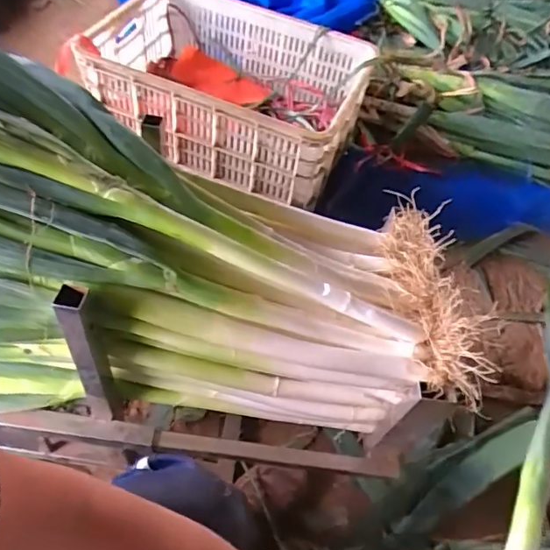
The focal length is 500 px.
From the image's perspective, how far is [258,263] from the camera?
53.2 cm

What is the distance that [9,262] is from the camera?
44.0cm

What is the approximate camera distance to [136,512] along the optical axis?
12.00 inches

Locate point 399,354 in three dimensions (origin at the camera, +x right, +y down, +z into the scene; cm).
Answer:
(13.9, 8.8, 56.3)

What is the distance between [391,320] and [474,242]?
61.3 cm

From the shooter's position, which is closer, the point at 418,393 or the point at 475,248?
the point at 418,393

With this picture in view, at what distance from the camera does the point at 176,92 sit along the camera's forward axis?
89.6 centimetres

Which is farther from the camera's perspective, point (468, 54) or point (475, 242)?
point (468, 54)

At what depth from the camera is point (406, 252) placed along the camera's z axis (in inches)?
25.63

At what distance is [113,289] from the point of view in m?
0.48

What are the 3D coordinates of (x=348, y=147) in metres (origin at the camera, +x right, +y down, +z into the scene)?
(0.178, -0.311, 1.213)

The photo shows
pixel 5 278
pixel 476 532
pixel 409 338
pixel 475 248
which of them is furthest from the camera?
pixel 475 248

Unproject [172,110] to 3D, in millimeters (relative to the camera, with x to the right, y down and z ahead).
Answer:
(-190, -307, 926)

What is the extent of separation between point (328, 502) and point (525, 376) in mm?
452

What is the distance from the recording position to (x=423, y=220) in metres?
0.67

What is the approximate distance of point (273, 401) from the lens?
60.6cm

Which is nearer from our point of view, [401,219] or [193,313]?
[193,313]

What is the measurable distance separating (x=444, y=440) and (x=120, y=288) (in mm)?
611

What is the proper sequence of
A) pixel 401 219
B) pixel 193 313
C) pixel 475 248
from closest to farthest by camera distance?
pixel 193 313 → pixel 401 219 → pixel 475 248

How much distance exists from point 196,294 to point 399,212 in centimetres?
31.7

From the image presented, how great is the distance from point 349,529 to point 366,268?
38.5 centimetres

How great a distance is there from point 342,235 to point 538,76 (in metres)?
0.94

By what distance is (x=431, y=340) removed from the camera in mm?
564
